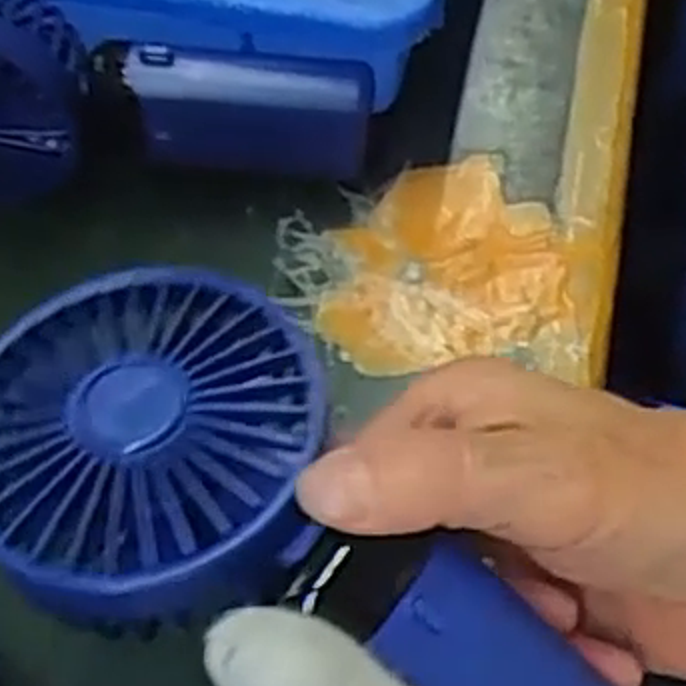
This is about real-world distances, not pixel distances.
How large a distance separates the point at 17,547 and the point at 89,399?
0.04m

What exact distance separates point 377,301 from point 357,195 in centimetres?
4.4

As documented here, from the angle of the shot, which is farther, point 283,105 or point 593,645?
point 283,105

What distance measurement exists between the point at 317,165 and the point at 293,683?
0.22 metres

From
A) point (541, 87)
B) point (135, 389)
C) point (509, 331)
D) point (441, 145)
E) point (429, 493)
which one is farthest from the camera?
point (441, 145)

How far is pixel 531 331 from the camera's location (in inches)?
15.11

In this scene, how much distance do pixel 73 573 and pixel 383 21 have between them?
20.8 cm

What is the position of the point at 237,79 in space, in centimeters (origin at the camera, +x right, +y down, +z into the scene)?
(-3.5, -8.7, 39.0)

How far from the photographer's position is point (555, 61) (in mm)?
441

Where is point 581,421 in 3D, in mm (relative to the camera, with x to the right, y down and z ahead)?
(54, 18, 268)

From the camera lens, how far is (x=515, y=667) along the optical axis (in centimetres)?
26.1

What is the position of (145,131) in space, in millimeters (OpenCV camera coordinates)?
(-68, -73, 405)

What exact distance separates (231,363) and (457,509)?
65 mm

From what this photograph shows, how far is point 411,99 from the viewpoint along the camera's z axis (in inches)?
20.13

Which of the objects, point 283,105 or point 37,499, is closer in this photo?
point 37,499

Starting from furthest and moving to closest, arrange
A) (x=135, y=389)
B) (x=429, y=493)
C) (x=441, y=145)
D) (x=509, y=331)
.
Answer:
(x=441, y=145) > (x=509, y=331) > (x=135, y=389) > (x=429, y=493)

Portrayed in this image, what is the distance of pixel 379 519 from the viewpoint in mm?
250

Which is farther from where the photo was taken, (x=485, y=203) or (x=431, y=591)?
(x=485, y=203)

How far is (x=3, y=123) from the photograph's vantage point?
0.40m

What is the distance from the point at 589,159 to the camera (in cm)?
41.3

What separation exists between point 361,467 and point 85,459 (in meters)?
0.06

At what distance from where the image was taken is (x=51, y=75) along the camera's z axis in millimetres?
384

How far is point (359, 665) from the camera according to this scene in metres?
0.23
